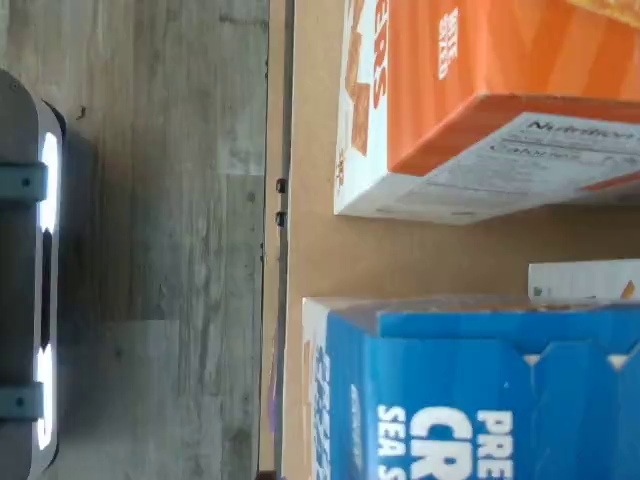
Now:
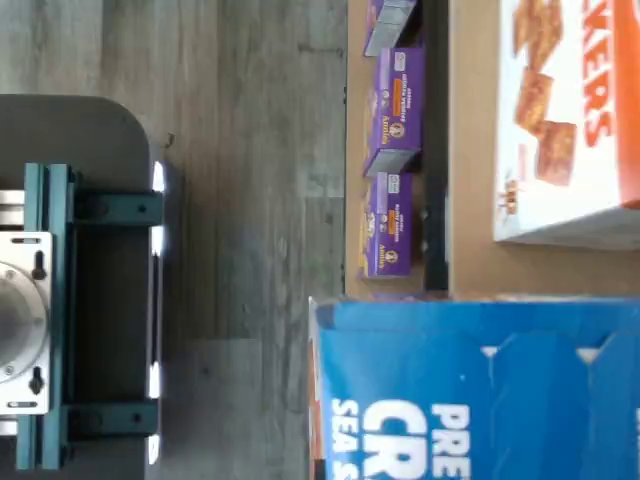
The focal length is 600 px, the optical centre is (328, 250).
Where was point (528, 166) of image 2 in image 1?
[348, 133]
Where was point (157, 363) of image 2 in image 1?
[50, 345]
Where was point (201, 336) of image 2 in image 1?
[114, 317]
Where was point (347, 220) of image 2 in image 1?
[267, 198]
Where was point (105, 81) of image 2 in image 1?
[12, 49]
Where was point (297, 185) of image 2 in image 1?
[217, 162]
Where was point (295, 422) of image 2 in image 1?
[212, 405]
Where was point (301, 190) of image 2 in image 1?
[222, 166]
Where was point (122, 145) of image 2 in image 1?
[7, 113]
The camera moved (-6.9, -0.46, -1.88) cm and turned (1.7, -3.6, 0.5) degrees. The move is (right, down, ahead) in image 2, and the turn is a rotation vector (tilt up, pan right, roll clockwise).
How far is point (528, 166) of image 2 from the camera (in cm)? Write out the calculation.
Match in image 1: (348, 133)
Lens distortion: small
With the camera's turn undone = (348, 133) rotated by (-1.7, 3.6, -0.5) degrees = (385, 151)
Parallax in x = 385 - 528 = -143 px
Pixels from centre = 385 - 328 = 57 px
Depth = (focal length * move right - pixels from centre * move ahead) / parallax = (600 * (-6.9) - 57 * (-1.88)) / (-143) = (-4140 - (-107.16)) / (-143) = -4032.84 / (-143) = 28.2 cm
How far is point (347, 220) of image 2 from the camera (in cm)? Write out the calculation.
Match in image 1: (267, 198)
Lens distortion: small
With the camera's turn undone = (267, 198) rotated by (-1.7, 3.6, -0.5) degrees = (305, 216)
Parallax in x = 305 - 347 = -42 px
Pixels from centre = 305 - 328 = -23 px
Depth = (focal length * move right - pixels from centre * move ahead) / parallax = (600 * (-6.9) - (-23) * (-1.88)) / (-42) = (-4140 - 43.24) / (-42) = -4183.24 / (-42) = 99.6 cm
